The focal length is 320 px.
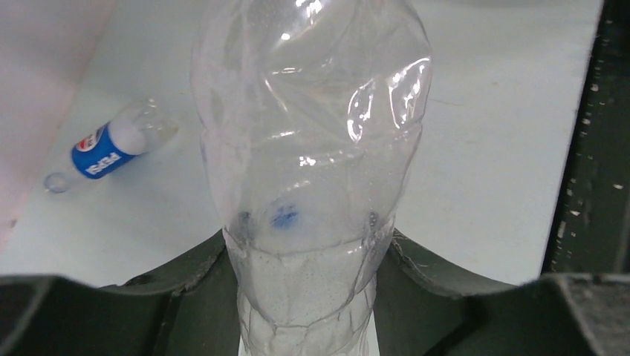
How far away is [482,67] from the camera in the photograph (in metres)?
0.33

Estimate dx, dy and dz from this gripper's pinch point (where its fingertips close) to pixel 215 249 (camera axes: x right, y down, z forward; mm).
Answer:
(-28, 4, -54)

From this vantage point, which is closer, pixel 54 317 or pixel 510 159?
pixel 54 317

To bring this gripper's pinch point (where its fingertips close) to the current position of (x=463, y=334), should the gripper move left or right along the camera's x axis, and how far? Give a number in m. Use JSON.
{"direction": "right", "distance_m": 0.028}

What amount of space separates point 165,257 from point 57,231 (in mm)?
219

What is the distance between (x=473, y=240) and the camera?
11.45 inches

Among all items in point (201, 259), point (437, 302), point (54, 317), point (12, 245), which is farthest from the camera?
point (12, 245)

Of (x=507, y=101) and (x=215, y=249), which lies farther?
(x=507, y=101)

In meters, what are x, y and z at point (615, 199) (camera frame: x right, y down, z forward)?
(0.246, 0.017, 0.261)

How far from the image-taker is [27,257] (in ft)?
1.60

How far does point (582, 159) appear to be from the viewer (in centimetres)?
27.6

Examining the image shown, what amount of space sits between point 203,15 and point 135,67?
142 mm

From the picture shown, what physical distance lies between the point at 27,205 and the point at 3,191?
0.04 meters

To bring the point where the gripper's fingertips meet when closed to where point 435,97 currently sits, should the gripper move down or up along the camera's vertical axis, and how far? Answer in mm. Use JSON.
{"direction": "up", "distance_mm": 103}

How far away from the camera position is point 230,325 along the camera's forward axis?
10.0 cm

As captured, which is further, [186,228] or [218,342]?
[186,228]

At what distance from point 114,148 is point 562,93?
507mm

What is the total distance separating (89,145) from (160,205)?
0.401 ft

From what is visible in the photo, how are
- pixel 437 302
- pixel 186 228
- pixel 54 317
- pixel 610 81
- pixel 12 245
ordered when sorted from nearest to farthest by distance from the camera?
1. pixel 54 317
2. pixel 437 302
3. pixel 610 81
4. pixel 186 228
5. pixel 12 245

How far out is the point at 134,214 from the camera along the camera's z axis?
0.43m

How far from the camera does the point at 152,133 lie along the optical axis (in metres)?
0.44

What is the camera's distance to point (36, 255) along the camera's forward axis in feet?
1.58

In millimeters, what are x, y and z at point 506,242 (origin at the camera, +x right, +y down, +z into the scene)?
(168, 56, 282)

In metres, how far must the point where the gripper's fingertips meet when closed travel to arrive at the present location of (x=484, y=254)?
0.21

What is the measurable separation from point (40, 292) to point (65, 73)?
0.68 m

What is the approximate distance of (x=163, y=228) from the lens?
1.352 feet

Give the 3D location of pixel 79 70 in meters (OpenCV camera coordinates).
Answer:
(-0.422, -0.192, 0.560)
